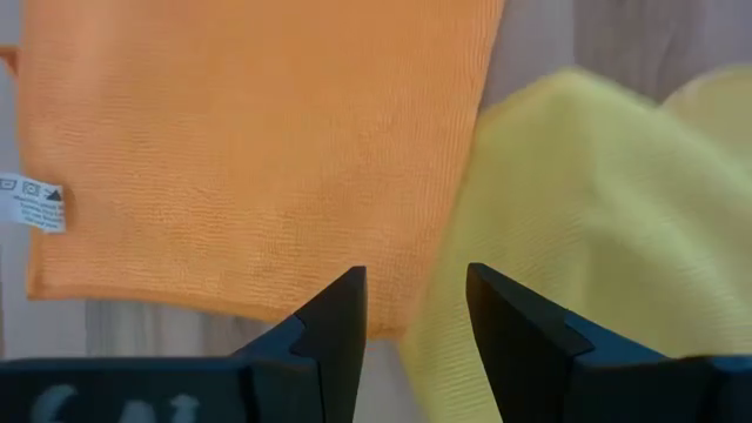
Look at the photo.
the orange towel seen at (247, 127) L/R ... left
the cloth seen at (604, 206) L/R ... right
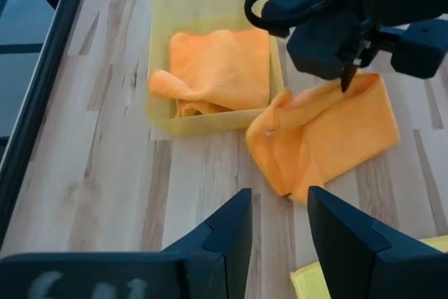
the cloth seen at (215, 79) L/R ... left
the orange towel seen at (323, 129) L/R ... right
